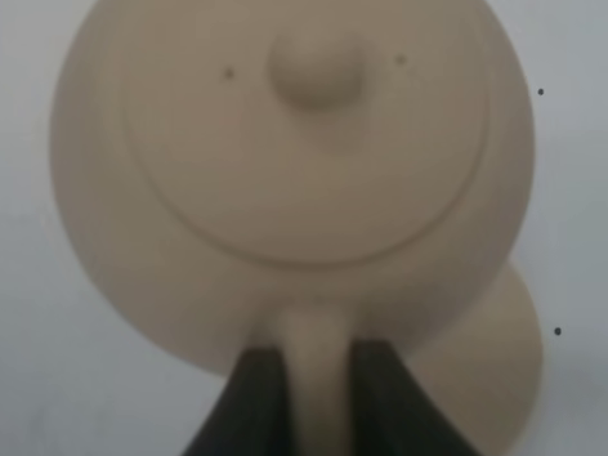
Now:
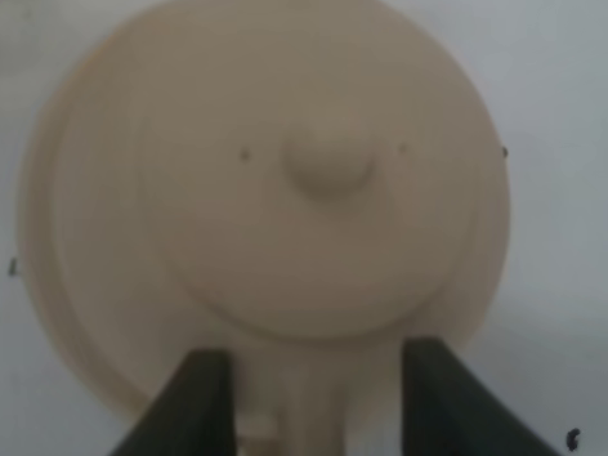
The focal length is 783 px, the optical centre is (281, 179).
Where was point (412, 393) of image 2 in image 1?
on the gripper
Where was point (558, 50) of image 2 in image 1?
[603, 270]
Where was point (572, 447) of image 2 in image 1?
out of view
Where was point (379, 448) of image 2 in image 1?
on the gripper
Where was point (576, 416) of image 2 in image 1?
out of view
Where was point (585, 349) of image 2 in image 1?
out of view
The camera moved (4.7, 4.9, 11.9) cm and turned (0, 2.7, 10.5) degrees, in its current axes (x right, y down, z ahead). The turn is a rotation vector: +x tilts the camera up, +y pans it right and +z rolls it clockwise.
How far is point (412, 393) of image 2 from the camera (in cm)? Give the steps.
Same point in image 1: it moves with the camera, so can't triangulate
Depth by eye ≈ 9.8 cm
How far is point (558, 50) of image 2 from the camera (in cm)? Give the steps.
Same point in image 1: (603, 270)
Lens distortion: small
With the camera's turn undone = (603, 270) rotated by (0, -2.7, -10.5) degrees = (572, 213)
Shift in y = 213 - 50 = 163 px
Pixels from centre = 213 - 179 = 34 px
Depth = (focal length * move down - pixels from centre * move ahead) / shift = (783 * 4.9 - 34 * 11.9) / 163 = (3836.7 - 404.6) / 163 = 3432.1 / 163 = 21.1 cm
